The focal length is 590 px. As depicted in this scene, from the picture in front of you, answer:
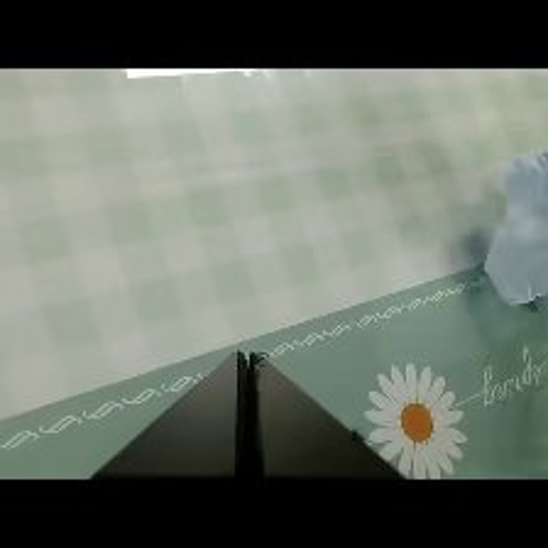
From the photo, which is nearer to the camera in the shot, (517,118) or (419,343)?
(419,343)

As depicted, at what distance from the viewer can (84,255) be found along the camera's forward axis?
0.51m

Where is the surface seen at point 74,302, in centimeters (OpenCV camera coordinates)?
(-15.2, 1.6, 49.6)

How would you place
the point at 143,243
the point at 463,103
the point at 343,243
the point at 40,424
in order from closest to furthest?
the point at 40,424 < the point at 143,243 < the point at 343,243 < the point at 463,103

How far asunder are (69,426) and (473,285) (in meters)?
0.46

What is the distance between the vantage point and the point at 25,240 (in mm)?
494

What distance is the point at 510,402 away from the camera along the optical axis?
25.49 inches

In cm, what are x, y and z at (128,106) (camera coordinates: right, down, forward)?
(-12.2, -17.1, 56.6)

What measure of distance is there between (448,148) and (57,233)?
1.561 ft

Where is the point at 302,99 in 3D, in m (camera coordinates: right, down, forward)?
(0.052, -0.204, 0.650)

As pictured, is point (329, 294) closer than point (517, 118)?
Yes

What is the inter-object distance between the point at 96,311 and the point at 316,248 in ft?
0.76

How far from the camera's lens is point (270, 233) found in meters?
0.59

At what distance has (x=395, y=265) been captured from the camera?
63.9 centimetres

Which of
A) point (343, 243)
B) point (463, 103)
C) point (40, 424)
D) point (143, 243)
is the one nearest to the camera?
point (40, 424)

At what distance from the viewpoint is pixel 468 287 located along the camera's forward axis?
672 millimetres

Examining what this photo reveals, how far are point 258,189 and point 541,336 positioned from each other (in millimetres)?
384

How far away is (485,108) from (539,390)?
1.191ft

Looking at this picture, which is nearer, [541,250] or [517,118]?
[541,250]

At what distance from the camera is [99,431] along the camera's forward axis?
0.47 meters

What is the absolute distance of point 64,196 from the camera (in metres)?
0.52

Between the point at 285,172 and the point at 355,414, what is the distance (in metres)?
0.26

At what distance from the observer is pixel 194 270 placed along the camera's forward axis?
21.49 inches
